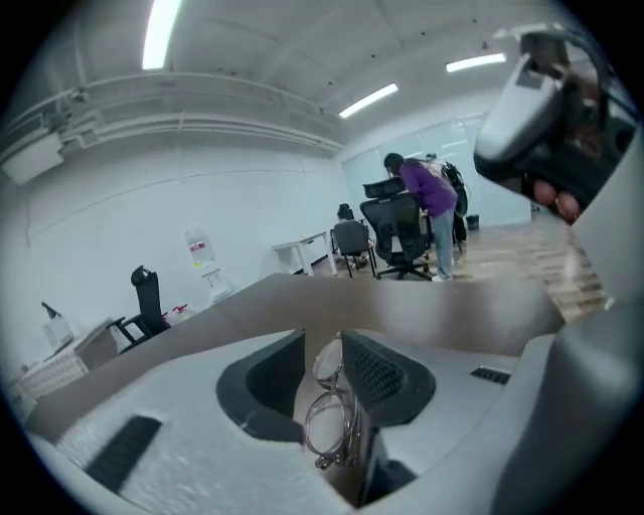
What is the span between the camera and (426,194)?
1134 mm

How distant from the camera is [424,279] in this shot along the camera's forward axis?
145.6cm

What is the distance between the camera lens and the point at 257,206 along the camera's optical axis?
2.315 m

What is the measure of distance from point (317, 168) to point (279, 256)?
2386mm

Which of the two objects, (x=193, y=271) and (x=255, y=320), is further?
(x=193, y=271)

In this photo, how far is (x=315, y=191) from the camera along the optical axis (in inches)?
130.03

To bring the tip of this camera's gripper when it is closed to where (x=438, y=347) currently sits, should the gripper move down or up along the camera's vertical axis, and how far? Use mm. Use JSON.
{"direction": "down", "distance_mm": 56}

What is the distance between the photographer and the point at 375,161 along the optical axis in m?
3.219

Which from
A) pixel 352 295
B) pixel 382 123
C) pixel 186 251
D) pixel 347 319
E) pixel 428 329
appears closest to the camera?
pixel 428 329

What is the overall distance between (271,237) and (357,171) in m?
2.807

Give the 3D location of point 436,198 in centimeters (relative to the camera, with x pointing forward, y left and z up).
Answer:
(109.7, -99.1, 48.7)

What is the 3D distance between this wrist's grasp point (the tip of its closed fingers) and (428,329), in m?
0.154

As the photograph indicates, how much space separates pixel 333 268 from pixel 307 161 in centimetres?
255.7

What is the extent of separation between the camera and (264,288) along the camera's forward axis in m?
0.497

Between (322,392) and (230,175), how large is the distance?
2718 millimetres

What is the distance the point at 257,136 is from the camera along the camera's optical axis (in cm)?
232.3

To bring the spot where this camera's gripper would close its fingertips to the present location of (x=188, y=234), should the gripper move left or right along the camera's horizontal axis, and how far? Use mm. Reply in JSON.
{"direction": "left", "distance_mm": 1630}

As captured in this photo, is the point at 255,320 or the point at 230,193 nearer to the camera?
the point at 255,320

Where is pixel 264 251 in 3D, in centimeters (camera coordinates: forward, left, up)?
(236.8, 92.4, 4.5)

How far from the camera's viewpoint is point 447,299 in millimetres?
202

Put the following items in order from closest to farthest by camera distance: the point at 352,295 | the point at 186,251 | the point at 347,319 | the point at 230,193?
the point at 347,319, the point at 352,295, the point at 186,251, the point at 230,193

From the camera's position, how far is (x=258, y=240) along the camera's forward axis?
2.300 metres

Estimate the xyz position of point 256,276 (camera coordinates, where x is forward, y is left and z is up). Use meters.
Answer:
(2.239, 1.011, -0.330)

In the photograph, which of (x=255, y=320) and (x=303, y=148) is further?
(x=303, y=148)

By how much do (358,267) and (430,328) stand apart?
2.172 m

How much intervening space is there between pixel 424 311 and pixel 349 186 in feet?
13.856

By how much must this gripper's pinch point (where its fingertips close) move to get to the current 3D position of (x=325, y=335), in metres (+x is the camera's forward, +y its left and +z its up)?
(0.115, 0.002, -0.075)
